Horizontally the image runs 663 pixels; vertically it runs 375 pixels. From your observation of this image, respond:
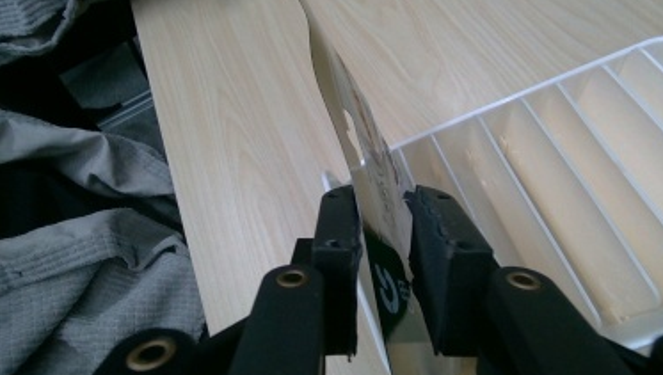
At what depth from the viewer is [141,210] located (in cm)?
44.2

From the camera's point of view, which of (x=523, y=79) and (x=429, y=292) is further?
(x=523, y=79)

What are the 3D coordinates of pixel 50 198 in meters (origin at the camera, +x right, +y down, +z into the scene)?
(-0.285, 0.011, 0.401)

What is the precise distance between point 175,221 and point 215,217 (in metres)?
0.15

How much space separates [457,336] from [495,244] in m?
0.19

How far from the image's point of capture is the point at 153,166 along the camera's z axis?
1.518 feet

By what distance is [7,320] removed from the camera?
34.6 centimetres

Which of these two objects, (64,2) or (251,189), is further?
(64,2)

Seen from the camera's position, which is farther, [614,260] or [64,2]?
[64,2]

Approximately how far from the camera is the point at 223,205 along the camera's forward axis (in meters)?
0.33

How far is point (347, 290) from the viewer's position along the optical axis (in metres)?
0.08

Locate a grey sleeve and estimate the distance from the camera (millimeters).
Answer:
(68, 269), 363 millimeters

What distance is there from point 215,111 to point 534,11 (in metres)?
0.30

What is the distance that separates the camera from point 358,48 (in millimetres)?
359

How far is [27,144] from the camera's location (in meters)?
0.42

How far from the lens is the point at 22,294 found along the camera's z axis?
0.35 meters

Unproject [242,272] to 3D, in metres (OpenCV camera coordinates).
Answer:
(-0.067, 0.065, 0.296)

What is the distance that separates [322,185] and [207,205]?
0.10 m

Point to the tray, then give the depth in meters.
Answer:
(592, 109), 0.226 meters

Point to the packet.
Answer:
(368, 153)
